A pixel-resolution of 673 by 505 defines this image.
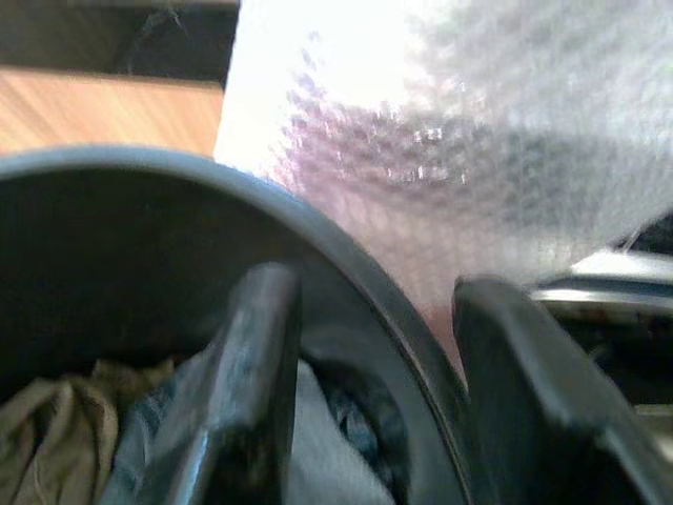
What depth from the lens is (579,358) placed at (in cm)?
6.5

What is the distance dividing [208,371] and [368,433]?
0.204 meters

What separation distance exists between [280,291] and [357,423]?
192 mm

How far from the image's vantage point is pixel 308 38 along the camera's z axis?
13.7 centimetres

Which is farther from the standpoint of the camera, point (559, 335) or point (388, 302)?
point (388, 302)

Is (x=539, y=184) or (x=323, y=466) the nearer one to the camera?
(x=539, y=184)

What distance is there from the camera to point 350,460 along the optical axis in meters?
0.239

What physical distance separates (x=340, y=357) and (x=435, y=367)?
12.0 cm

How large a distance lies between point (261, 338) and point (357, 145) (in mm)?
106

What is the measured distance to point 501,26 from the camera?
121 millimetres

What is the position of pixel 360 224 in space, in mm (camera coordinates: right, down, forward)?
(8, -11, 183)

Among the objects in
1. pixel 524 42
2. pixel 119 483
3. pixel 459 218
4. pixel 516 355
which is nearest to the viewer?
pixel 516 355

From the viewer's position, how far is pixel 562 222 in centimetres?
18.3

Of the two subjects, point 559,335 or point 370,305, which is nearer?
point 559,335

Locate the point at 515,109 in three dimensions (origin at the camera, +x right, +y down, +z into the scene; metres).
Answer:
(0.058, -0.047, 0.143)

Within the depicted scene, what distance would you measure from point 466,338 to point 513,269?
0.113 meters

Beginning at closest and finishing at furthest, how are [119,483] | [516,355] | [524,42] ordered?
[516,355] → [524,42] → [119,483]

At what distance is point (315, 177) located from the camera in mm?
174

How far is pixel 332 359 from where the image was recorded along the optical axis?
0.237m

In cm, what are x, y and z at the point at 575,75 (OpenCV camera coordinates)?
(7.5, -5.6, 13.6)

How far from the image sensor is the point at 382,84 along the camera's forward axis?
0.451 ft

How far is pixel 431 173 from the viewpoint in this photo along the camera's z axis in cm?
16.0

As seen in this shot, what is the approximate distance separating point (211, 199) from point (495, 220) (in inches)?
4.57
